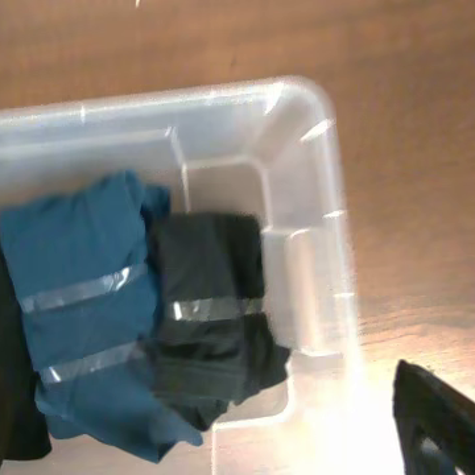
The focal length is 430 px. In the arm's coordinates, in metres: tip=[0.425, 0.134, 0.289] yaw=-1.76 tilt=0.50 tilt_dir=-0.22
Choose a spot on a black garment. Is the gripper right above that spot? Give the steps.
Black garment: at (222, 360)
Where the gripper would land: (181, 304)
Gap right in the picture ≈ 0.030 m
Gap up in the picture ≈ -0.042 m
Picture right, in the arm's axes = (cos(yaw), sin(yaw)) = (cos(-1.76), sin(-1.76)) = (-0.188, -0.982)
Picture up, in the arm's axes = (-sin(yaw), cos(yaw)) = (0.982, -0.188)
Move = gap right × picture right + gap up × picture up = 0.030 × (-0.188, -0.982) + (-0.042) × (0.982, -0.188) = (-0.047, -0.022) m
Target = tip + move = (0.425, 0.134) + (-0.047, -0.022) = (0.378, 0.112) m
Distance to move = √((-0.047)² + (-0.022)²) = 0.052 m
Lined up (within 0.02 m)? 0.052 ≥ 0.02, so no
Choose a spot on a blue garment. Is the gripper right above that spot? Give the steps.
Blue garment: at (73, 235)
Where the gripper would land: (181, 304)
Gap right in the picture ≈ -0.080 m
Gap up in the picture ≈ 0.050 m
Picture right, in the arm's axes = (cos(yaw), sin(yaw)) = (cos(-1.76), sin(-1.76)) = (-0.188, -0.982)
Picture up, in the arm's axes = (-sin(yaw), cos(yaw)) = (0.982, -0.188)
Move = gap right × picture right + gap up × picture up = -0.080 × (-0.188, -0.982) + 0.050 × (0.982, -0.188) = (0.064, 0.069) m
Target = tip + move = (0.425, 0.134) + (0.064, 0.069) = (0.489, 0.203) m
Distance to move = √(0.064² + 0.069²) = 0.094 m
Lined up (within 0.02 m)? 0.094 ≥ 0.02, so no
